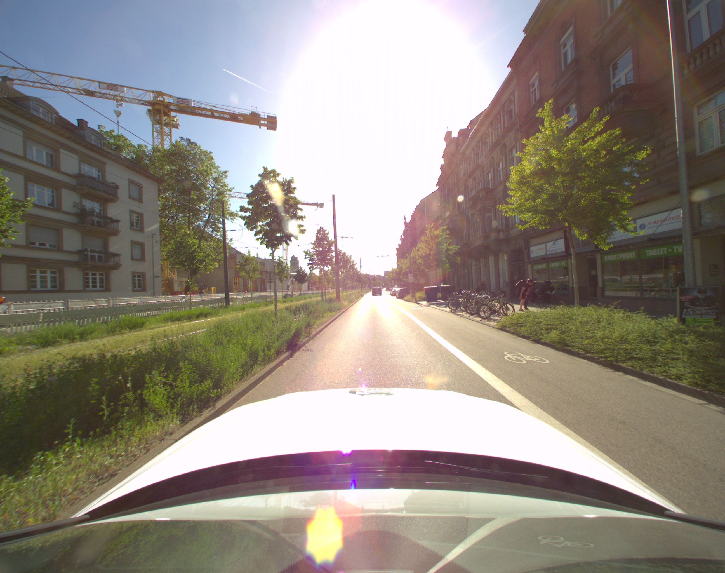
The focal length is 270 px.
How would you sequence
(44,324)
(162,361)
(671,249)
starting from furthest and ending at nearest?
(44,324) > (671,249) > (162,361)

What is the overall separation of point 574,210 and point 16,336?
2024 centimetres

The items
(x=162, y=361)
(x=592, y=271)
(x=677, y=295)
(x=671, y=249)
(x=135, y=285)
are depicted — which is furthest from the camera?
(x=135, y=285)

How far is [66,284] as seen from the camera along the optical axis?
858 inches

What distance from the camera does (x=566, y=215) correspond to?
8188 mm

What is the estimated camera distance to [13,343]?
8.62m

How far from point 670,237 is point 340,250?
2396cm

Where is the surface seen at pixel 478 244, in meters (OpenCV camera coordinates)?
(10.26, -3.67, 25.01)

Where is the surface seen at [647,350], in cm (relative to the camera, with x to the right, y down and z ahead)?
(480, 112, 466)

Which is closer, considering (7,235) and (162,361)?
(162,361)

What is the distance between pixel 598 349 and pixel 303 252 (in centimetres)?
1681

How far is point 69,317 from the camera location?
12208mm

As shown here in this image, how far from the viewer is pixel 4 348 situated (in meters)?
8.49

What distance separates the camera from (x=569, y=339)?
604cm

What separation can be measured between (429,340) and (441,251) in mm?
20685

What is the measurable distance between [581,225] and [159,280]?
3814cm

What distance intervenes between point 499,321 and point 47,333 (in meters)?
16.7

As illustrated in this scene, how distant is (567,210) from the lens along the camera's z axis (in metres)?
8.38

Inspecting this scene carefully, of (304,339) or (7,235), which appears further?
(7,235)

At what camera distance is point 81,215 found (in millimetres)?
22956

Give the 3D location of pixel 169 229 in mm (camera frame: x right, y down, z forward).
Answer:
(-28311, -7811, 38794)

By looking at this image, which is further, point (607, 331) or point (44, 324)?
point (44, 324)

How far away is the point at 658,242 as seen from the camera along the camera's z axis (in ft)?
29.6
